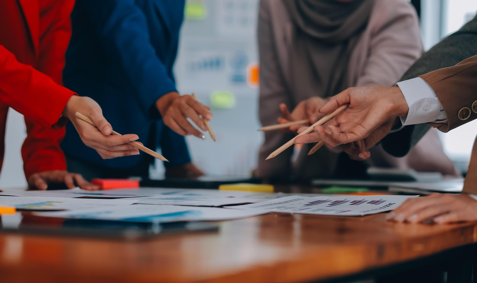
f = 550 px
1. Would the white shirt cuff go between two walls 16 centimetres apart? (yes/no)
Yes
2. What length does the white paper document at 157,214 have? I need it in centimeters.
27.0
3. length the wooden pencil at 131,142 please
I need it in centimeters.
16.1
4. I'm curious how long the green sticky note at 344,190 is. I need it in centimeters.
8.5
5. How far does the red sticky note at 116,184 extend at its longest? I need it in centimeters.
8.6
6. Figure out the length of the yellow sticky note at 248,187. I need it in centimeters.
9.6
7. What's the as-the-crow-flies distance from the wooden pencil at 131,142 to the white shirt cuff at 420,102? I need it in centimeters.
44.1
